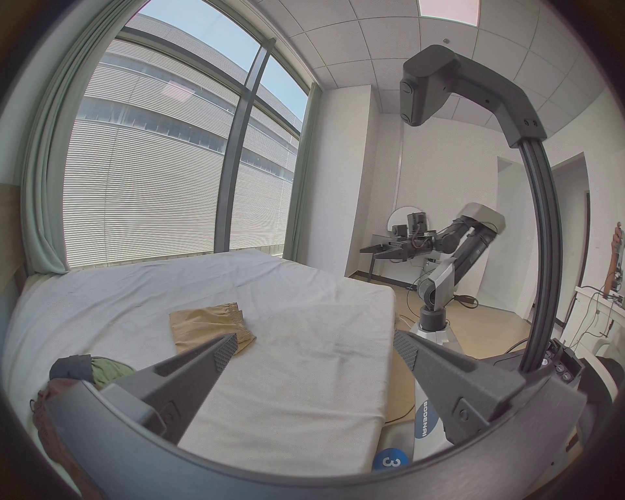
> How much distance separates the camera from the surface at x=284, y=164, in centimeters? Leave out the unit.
212.6
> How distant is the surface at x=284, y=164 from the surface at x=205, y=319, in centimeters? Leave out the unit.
216.2
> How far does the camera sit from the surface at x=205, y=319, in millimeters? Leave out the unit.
466
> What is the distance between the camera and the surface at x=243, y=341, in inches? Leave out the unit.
18.1
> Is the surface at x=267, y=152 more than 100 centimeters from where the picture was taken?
Yep
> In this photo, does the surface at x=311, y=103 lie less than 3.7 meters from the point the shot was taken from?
Yep
